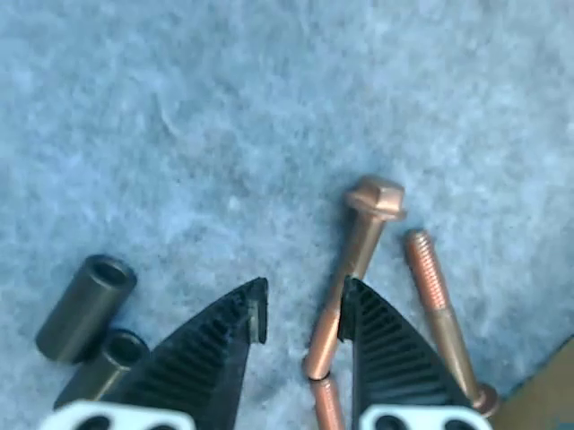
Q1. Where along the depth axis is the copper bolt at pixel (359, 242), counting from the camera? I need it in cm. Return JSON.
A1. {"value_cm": 13.0}

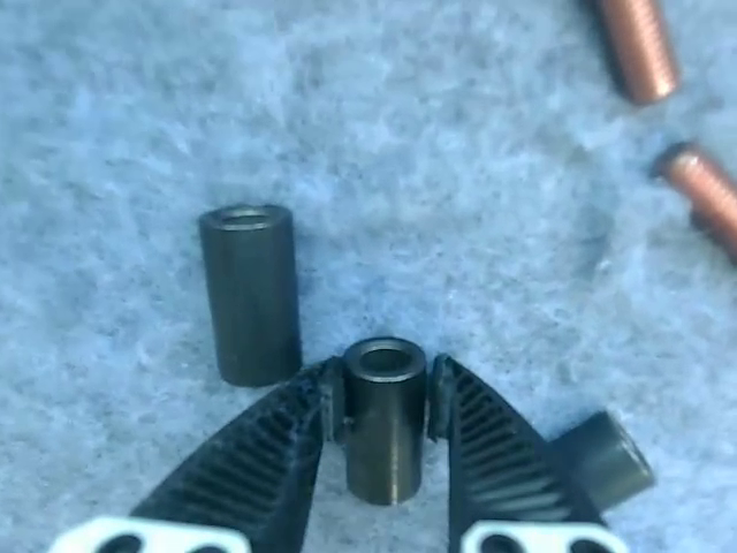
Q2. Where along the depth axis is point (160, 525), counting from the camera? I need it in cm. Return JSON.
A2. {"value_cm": 7.3}

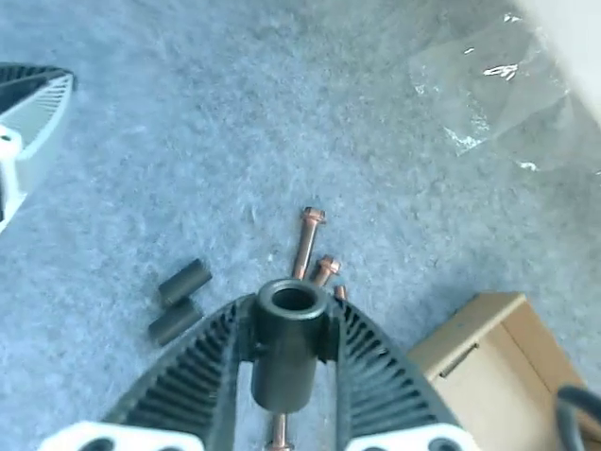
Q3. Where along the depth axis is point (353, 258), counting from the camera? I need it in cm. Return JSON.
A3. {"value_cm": 33.4}

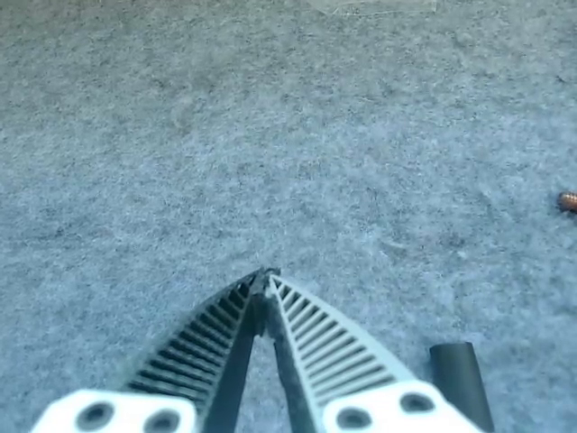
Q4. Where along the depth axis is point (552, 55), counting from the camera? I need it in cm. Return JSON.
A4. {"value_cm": 25.4}

